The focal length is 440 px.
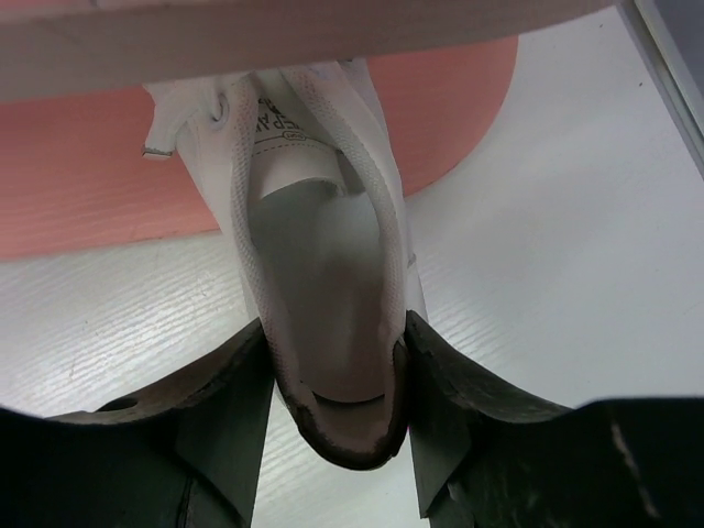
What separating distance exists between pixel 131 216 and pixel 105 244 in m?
0.02

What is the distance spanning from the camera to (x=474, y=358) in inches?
9.10

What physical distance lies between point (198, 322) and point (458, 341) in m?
0.14

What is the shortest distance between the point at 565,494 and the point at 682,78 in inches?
11.56

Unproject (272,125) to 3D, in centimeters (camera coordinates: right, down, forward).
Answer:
(-2.3, -3.9, 12.1)

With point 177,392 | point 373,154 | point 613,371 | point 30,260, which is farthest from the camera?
point 613,371

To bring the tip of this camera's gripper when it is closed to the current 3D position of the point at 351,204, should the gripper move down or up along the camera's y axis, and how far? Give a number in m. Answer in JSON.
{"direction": "up", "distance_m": 0.039}

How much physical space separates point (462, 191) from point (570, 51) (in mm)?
98

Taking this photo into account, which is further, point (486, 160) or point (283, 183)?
point (486, 160)

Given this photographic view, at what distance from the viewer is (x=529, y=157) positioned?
23.2cm

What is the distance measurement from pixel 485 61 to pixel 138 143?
164 millimetres

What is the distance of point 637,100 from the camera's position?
9.30 inches

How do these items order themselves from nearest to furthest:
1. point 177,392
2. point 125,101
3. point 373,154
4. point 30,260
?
point 177,392 < point 373,154 < point 125,101 < point 30,260

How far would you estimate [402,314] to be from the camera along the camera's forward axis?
12.7 cm

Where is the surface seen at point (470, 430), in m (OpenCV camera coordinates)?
(0.016, 0.023, 0.061)

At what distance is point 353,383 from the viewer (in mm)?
128

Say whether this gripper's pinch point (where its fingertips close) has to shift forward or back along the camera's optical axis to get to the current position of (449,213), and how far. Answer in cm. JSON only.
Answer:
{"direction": "forward", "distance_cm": 8.0}

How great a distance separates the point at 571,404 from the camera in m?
0.23

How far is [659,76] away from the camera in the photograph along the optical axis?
23.9cm

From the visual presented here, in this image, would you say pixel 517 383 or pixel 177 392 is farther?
pixel 517 383

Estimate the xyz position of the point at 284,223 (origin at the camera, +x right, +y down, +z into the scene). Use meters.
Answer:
(-0.021, -0.013, 0.132)

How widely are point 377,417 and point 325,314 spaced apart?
35 millimetres

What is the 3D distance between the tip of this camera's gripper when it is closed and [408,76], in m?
0.12

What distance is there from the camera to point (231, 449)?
91 millimetres

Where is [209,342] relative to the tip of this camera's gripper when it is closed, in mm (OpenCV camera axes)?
(-69, 19, 72)

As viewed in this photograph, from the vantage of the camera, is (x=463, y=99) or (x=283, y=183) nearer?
(x=283, y=183)

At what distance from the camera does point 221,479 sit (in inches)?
3.32
